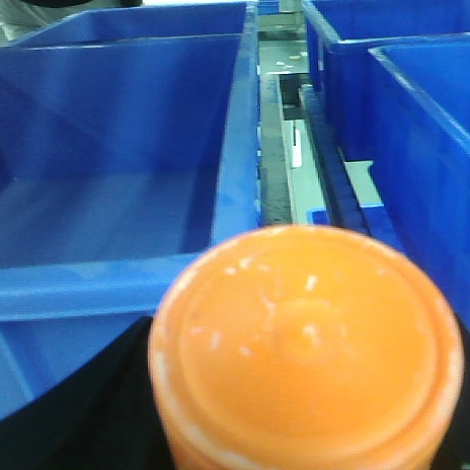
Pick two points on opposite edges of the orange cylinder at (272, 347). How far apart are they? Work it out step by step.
True size ≈ 5.1 cm
Edge pixels: (149, 347), (462, 347)
Size in pixels = 462 − 149 = 313 px
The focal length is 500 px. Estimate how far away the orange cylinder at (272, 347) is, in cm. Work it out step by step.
Distance = focal length × true size / size in pixels = 500 × 5.1 / 313 = 8.1 cm
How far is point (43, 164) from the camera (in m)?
0.64
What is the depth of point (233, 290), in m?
0.09
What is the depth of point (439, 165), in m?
0.38
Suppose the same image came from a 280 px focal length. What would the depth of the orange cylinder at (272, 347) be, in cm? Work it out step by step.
Distance = focal length × true size / size in pixels = 280 × 5.1 / 313 = 4.6 cm
